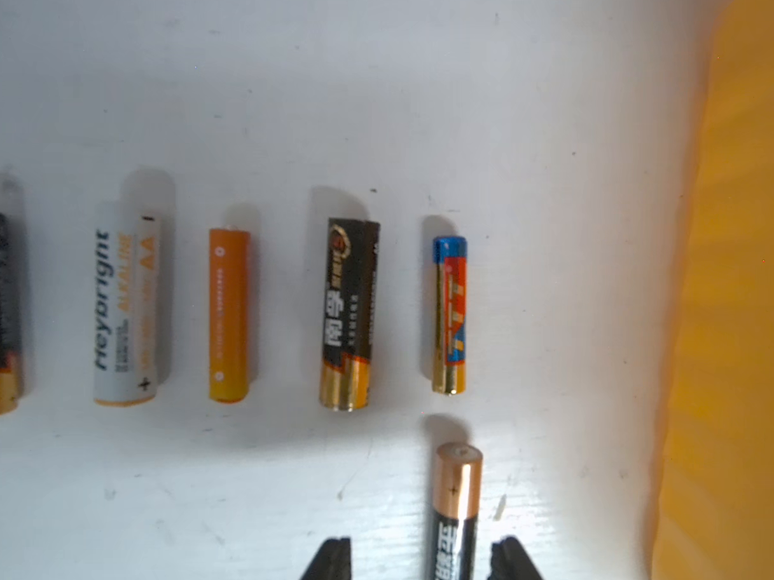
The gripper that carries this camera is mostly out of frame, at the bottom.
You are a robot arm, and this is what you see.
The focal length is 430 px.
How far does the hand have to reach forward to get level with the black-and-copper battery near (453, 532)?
2.1 centimeters
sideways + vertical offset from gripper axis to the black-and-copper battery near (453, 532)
right 0.8 centimeters; down 2.0 centimeters
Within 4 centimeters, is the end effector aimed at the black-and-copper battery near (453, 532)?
yes
